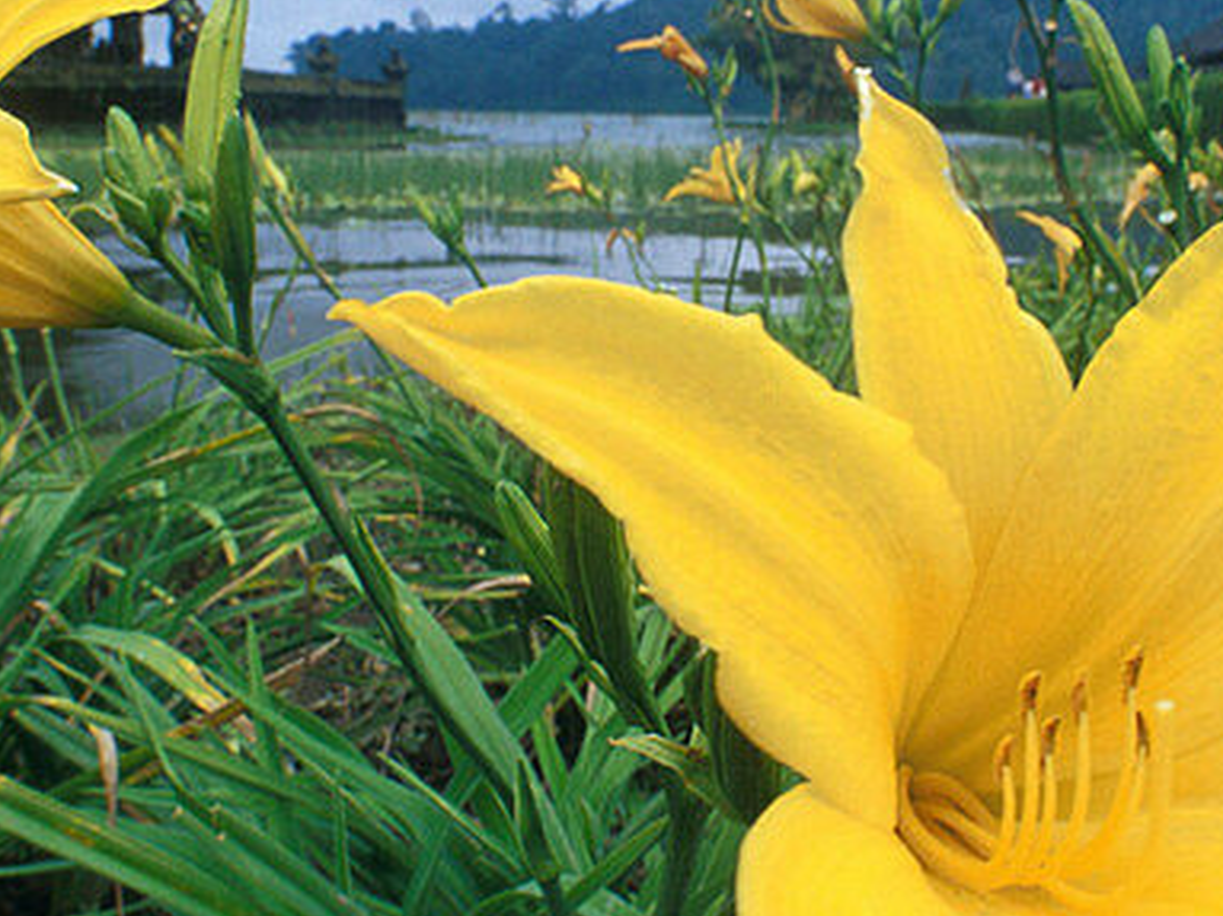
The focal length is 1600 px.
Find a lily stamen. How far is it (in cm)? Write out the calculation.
Position in the image: (1048, 796)
Opposite edges: (927, 860), (1163, 745)
Apparent span = √((1163 − 927)² + (860 − 745)²) = 263 px
Physical span ≈ 1.9 cm
Distance = focal length × physical span / apparent span = 1600 × 1.9 / 263 = 11.6 cm
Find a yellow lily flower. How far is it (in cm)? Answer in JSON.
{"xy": [1157, 735], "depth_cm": 11.5}
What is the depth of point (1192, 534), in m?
0.119
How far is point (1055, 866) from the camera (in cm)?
11.5
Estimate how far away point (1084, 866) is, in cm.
11.6
